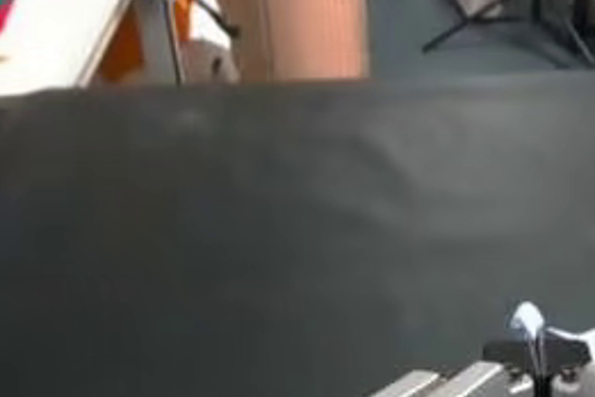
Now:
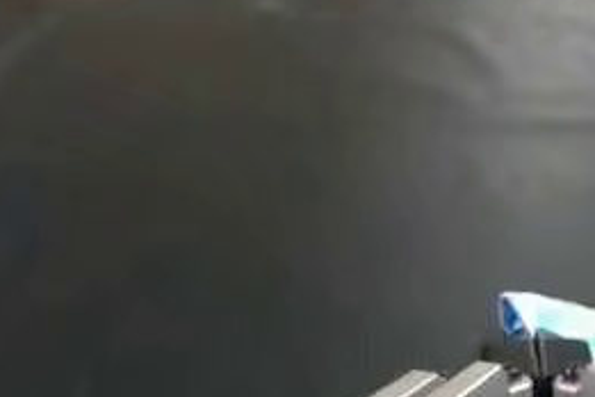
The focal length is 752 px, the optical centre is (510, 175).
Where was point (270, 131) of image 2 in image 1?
[203, 273]
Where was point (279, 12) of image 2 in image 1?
[198, 127]
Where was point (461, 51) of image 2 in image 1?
[373, 164]
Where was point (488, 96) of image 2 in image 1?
[400, 216]
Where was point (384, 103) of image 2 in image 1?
[305, 232]
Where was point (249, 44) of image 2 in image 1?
[173, 170]
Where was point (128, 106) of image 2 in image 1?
[65, 254]
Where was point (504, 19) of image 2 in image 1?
[412, 122]
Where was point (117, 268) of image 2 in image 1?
out of view
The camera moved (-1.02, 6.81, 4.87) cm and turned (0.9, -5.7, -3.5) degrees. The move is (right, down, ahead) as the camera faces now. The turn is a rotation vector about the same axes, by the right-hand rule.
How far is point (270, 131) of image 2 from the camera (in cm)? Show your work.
In image 1: (203, 273)
Lens distortion: small
Without the rotation = (203, 273) rotated by (-0.9, 5.7, 3.5) degrees = (281, 265)
Shift in y = 265 - 131 = 134 px
Pixels from centre = 265 - 175 = 90 px
Depth = (focal length · move down - pixels from centre · move ahead) / shift = (752 · 6.81 - 90 · 4.87) / 134 = (5121.12 - 438.3) / 134 = 4682.82 / 134 = 34.9 cm
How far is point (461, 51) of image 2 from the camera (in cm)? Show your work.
In image 1: (373, 164)
Lens distortion: small
Without the rotation = (373, 164) rotated by (-0.9, 5.7, 3.5) degrees = (450, 170)
Shift in y = 170 - 51 = 119 px
Pixels from centre = 170 - 175 = -5 px
Depth = (focal length · move down - pixels from centre · move ahead) / shift = (752 · 6.81 - (-5) · 4.87) / 119 = (5121.12 - (-24.35)) / 119 = 5145.47 / 119 = 43.2 cm
